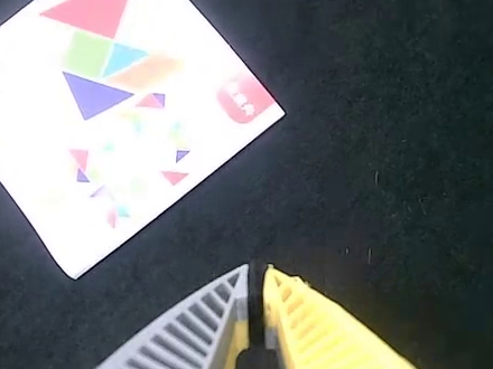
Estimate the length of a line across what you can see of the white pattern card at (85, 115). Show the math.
Actual size ≈ 9.9 cm
Endpoints: (2, 181), (206, 21)
Size in the image = √((206 - 2)² + (181 - 21)²) = 259 px
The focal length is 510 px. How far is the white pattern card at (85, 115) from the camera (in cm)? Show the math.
Depth = focal length × actual size / size in the image = 510 × 9.9 / 259 = 19.5 cm
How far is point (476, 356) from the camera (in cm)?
18.0
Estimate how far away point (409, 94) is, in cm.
19.3
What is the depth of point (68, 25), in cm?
19.9
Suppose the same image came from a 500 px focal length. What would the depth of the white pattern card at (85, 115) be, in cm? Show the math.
Depth = focal length × actual size / size in the image = 500 × 9.9 / 259 = 19.1 cm
